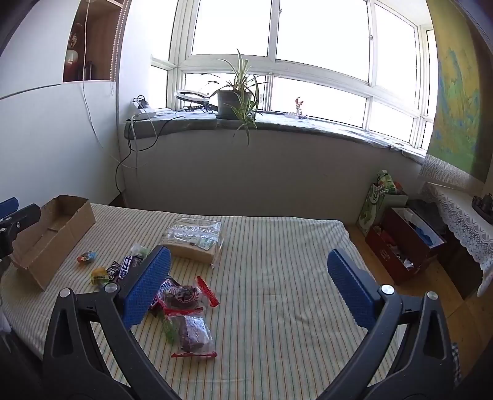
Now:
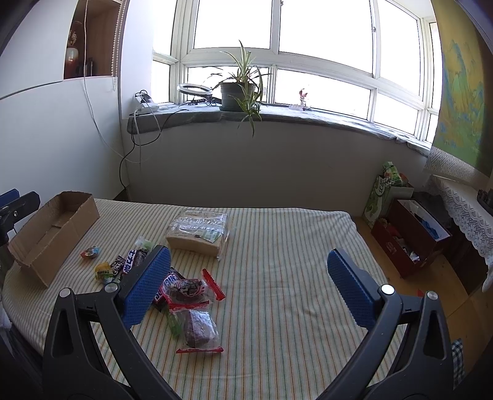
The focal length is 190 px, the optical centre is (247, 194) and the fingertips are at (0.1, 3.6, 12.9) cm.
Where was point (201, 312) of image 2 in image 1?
[195, 317]
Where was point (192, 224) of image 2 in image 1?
[187, 231]
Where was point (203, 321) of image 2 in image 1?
[198, 327]
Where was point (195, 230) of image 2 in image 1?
[190, 238]
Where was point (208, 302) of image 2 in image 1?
[202, 309]
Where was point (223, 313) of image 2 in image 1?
[217, 319]
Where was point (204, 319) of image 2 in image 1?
[198, 325]
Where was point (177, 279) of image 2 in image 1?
[172, 285]
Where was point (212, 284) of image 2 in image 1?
[206, 290]
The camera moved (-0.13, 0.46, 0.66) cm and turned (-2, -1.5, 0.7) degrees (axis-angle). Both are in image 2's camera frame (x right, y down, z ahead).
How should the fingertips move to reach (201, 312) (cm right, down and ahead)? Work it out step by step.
Match in image 1: (195, 317)
Lens distortion: too large to triangulate
Depth ≈ 19.4 cm
Right of the camera ≈ -5.7 cm
Down from the camera ≈ 14.3 cm
Offset = (right, down, depth) - fingertips = (-5.7, 14.3, 19.4) - (0.1, 3.6, 12.9) = (-5.8, 10.7, 6.5) cm
Would the fingertips close on that exact spot? no
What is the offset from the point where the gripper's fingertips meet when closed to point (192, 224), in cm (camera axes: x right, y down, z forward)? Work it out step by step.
Match in image 1: (187, 231)
Lens distortion: small
Without the rotation = (187, 231) rotated by (2, 1.5, -0.7) degrees = (193, 225)
Disparity in x = 193 - 192 = 1 px, too small to triangulate
Depth ≈ 33.0 cm
Right of the camera ≈ -10.0 cm
Down from the camera ≈ 5.3 cm
Offset = (right, down, depth) - fingertips = (-10.0, 5.3, 33.0) - (0.1, 3.6, 12.9) = (-10.1, 1.7, 20.1) cm
Would the fingertips close on that exact spot? no
